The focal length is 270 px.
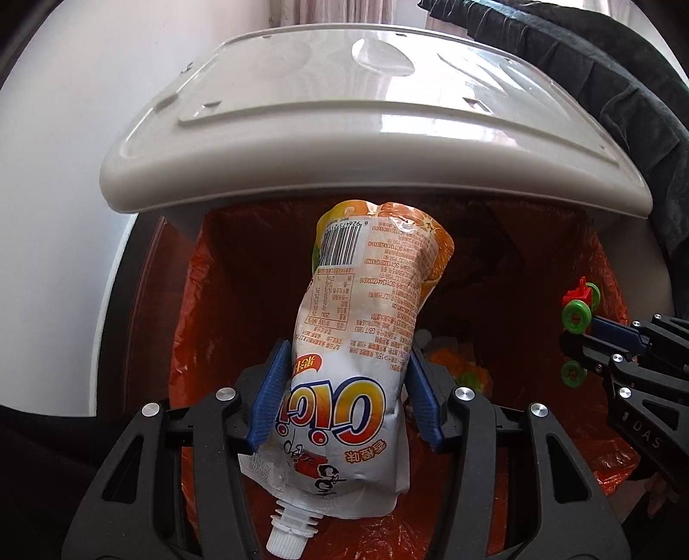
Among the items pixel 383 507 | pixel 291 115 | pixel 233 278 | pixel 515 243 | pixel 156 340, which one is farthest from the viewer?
pixel 156 340

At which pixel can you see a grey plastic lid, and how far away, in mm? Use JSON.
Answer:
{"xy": [370, 142], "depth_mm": 129}

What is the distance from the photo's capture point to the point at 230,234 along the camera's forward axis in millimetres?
178

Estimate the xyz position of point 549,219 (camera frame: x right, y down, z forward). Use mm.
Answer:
(189, -56, 191)

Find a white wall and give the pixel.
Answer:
[65, 151]

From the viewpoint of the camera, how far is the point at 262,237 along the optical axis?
0.622 ft

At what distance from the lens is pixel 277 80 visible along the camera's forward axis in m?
0.18

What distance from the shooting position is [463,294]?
31.6 cm

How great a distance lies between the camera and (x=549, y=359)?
23.5cm

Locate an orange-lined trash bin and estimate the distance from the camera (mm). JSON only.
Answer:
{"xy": [241, 276], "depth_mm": 192}

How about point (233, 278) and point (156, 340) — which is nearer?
point (233, 278)

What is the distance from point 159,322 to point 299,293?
1.273 feet

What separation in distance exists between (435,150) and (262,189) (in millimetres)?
100

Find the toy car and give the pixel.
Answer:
(579, 302)

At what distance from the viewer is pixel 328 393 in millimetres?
91

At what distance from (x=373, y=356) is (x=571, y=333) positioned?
12.8 cm

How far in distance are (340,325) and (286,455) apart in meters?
0.06

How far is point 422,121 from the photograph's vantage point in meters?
0.15

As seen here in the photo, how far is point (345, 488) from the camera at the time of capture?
0.08m

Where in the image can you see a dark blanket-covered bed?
[625,99]

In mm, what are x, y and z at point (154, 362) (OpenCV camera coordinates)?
(-378, 161, 403)
